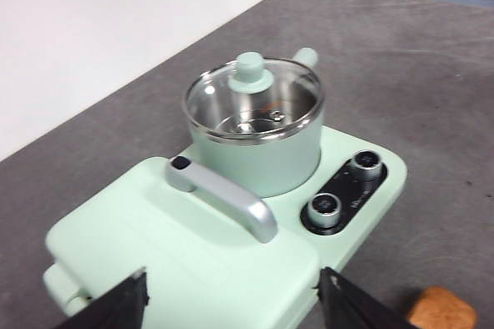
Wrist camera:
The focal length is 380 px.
**How far ahead of the fingertips, in the direction they point, is the flat green griddle cover at (211, 274) in meters? No need to be exact.**
0.18m

**From the wrist camera, does the flat green griddle cover at (211, 274) show up left or right of the gripper?**
left

